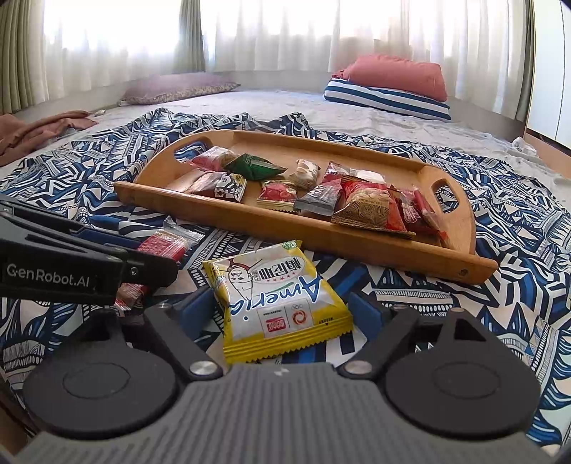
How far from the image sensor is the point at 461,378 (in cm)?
4.4

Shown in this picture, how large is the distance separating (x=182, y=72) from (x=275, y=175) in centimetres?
168.2

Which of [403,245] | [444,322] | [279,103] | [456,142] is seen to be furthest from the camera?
[279,103]

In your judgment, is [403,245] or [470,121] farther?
[470,121]

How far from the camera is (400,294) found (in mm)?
171

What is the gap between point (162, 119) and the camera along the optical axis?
70.0 cm

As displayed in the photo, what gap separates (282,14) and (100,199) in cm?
169.4

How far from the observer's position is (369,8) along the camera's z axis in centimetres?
113.2

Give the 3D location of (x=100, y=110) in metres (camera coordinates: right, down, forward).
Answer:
(-0.954, -0.615, 1.049)

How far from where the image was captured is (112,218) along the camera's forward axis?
215mm

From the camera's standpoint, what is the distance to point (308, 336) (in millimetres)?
124

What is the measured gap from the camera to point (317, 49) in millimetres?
1371

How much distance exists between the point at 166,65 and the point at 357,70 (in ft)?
4.041

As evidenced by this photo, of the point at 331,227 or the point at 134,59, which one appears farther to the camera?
the point at 134,59

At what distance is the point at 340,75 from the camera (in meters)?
1.220

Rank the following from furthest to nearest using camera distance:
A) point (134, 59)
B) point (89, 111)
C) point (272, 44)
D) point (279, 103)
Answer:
point (272, 44)
point (134, 59)
point (89, 111)
point (279, 103)

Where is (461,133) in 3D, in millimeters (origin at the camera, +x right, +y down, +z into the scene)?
(722, -382, 852)

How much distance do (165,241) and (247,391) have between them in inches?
6.03

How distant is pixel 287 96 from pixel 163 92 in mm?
650

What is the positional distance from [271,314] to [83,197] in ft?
0.806

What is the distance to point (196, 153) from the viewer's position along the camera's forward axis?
367 mm

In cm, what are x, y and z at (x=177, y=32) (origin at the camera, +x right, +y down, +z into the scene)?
(-70.8, -132.1, 133.3)

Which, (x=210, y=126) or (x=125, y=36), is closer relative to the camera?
(x=210, y=126)
